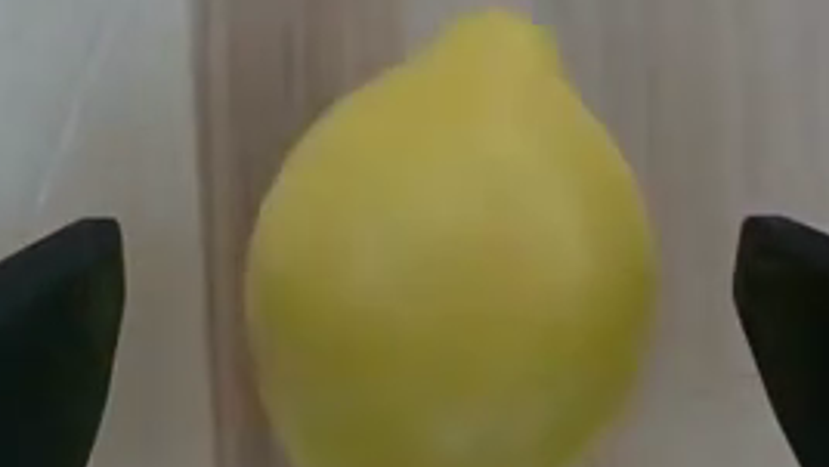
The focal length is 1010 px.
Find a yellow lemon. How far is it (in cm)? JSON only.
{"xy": [453, 252], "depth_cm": 9.9}
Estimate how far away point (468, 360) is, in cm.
9.9
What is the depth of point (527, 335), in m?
0.099
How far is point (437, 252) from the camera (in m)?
0.099
